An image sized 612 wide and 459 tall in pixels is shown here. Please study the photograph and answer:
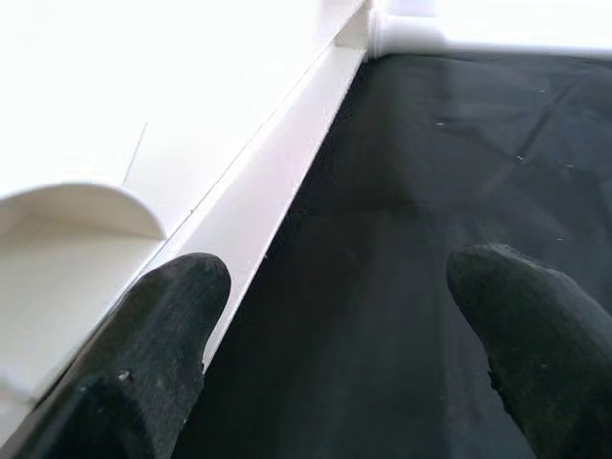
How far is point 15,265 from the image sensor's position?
0.305 feet

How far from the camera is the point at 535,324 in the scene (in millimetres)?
70

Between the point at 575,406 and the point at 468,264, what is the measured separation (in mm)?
37

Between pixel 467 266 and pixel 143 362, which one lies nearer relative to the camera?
pixel 143 362

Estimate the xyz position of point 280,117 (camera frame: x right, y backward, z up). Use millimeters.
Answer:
(-15, -225, 63)

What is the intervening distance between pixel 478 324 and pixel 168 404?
68mm

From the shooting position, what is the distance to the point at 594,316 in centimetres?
6.4

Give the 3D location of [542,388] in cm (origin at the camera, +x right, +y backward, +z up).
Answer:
(4.2, -6.8, -2.9)

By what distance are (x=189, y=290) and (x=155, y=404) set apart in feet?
0.072

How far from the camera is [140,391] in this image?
0.060m

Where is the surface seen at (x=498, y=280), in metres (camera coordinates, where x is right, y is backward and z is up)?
(0.040, -0.081, -0.012)

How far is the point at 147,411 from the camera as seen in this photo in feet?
0.205

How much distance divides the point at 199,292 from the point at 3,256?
0.053 meters

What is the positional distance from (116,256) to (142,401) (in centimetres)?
4.8

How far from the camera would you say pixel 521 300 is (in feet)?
0.241

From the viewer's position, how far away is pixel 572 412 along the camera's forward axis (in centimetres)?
6.2

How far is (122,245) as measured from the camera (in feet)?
0.333

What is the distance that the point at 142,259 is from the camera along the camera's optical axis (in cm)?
10.1

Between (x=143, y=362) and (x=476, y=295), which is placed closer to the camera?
(x=143, y=362)
